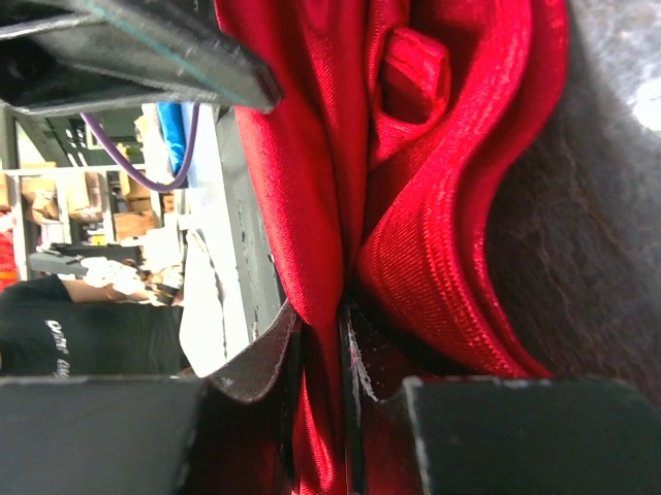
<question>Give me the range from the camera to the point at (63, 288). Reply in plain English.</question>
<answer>Relative to the camera, the point at (63, 288) sits at a depth of 91.1 cm.</answer>
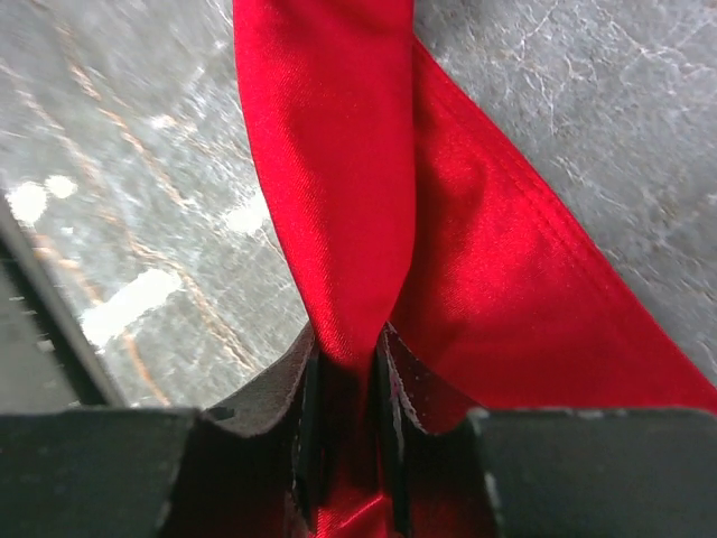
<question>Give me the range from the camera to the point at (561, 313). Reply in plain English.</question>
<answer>Relative to the camera, the point at (561, 313) sits at a depth of 13.3 cm.</answer>
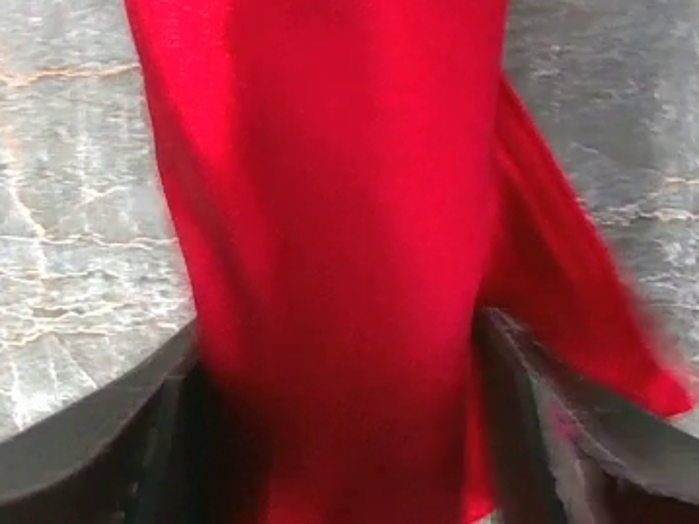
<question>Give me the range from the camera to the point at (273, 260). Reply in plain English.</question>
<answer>Relative to the camera, the point at (273, 260) sits at a depth of 11.4 cm.</answer>
